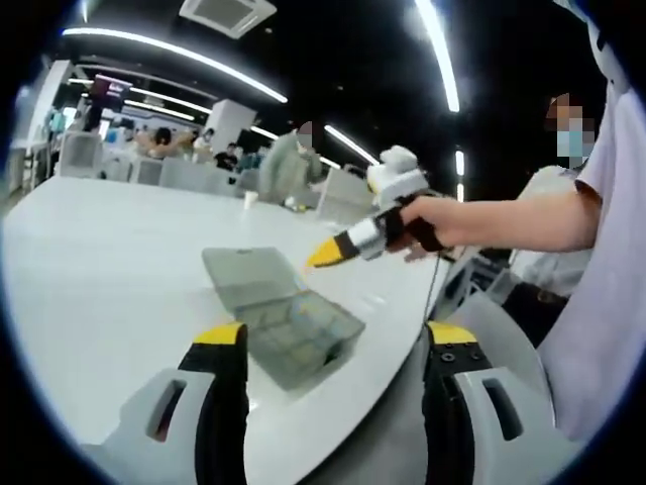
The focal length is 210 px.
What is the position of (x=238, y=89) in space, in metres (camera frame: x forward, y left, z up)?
(4.045, 2.274, 3.588)

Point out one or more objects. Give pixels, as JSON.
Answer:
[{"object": "clear box", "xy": [283, 313]}]

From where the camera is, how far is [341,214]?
60.06 inches

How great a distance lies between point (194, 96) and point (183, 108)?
0.444 metres

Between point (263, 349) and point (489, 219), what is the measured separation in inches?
13.13

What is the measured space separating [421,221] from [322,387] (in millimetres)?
244

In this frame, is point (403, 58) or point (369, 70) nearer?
point (403, 58)

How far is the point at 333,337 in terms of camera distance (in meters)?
0.287

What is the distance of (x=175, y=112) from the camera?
12.701ft

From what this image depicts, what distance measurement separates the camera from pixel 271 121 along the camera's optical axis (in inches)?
186.39

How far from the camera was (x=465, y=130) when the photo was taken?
2.906 metres

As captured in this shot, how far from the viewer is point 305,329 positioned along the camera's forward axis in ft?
1.037

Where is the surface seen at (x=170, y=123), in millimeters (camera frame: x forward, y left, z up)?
(3894, 4240, 2933)

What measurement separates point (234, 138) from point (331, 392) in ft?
18.623

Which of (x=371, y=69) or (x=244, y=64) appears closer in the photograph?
(x=371, y=69)

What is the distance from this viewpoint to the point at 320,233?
1.079 m

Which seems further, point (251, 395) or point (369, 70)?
point (369, 70)

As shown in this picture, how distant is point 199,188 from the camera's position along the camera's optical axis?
3.431 feet
